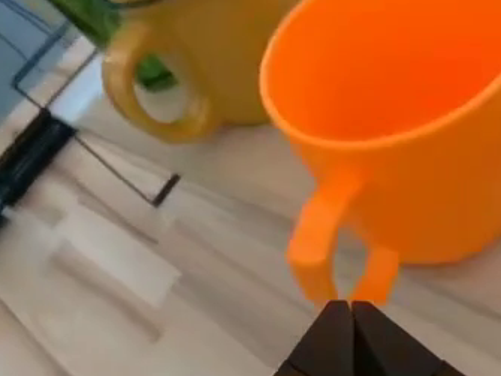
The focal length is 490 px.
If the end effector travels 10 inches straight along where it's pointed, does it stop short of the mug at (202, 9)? No
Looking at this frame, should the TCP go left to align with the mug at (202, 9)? Yes
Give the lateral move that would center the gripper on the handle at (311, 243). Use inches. 0.4 to the left
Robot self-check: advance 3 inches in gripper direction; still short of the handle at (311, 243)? No
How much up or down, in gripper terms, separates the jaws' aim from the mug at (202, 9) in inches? 2.9 up
